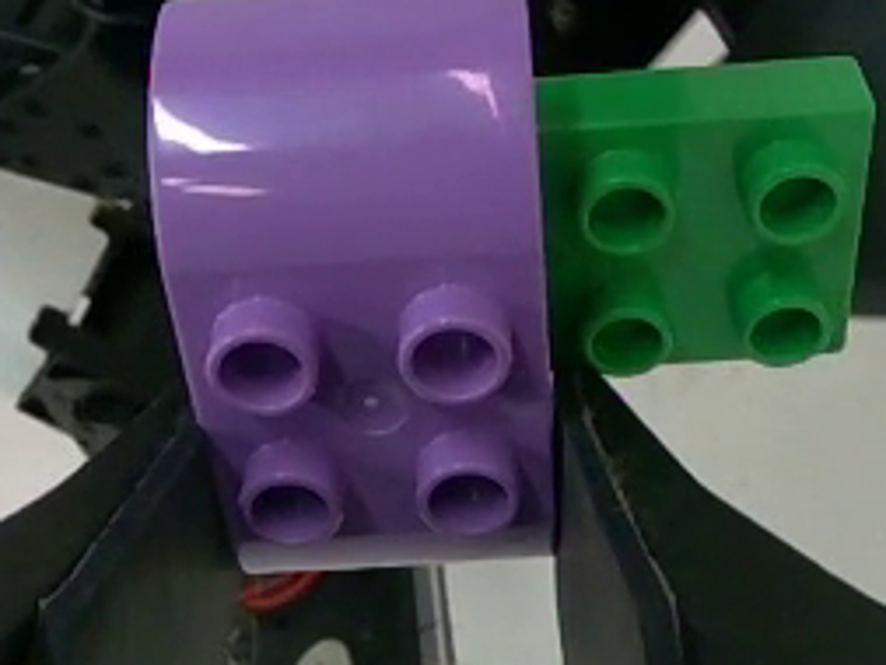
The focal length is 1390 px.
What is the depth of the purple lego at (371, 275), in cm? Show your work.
True size ≈ 3.2 cm
Opposite edges: (168, 288), (545, 264)
Size in pixels = √((545 - 168)² + (288 - 264)²) = 378 px
Depth = focal length · true size / size in pixels = 1390 · 3.2 / 378 = 11.8 cm
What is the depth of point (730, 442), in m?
0.446
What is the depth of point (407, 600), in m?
0.487
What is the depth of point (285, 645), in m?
0.512
